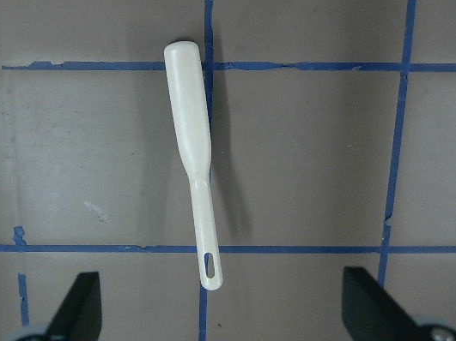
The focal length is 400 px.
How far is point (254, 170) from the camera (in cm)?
50.8
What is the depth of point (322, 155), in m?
0.50
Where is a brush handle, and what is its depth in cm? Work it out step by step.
Position in the image: (182, 58)
Edges: (180, 42), (214, 289)
Apparent span = √((214 − 180)² + (289 − 42)²) = 249 px
Physical span ≈ 28.3 cm
Depth = focal length × physical span ÷ apparent span = 400 × 28.3 ÷ 249 = 45.5 cm
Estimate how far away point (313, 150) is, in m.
0.50
